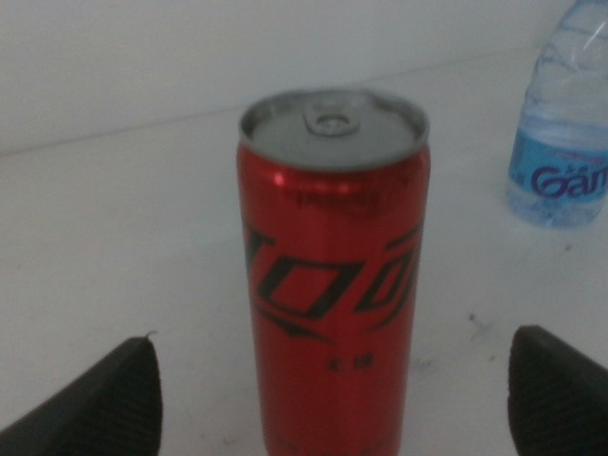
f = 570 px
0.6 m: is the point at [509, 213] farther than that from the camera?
Nope

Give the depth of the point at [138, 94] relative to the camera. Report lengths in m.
0.520 m

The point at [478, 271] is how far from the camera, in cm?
33.9 cm

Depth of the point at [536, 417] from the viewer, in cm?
10.4 cm

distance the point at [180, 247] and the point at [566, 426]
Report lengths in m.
0.297 m

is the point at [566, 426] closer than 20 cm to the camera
Yep

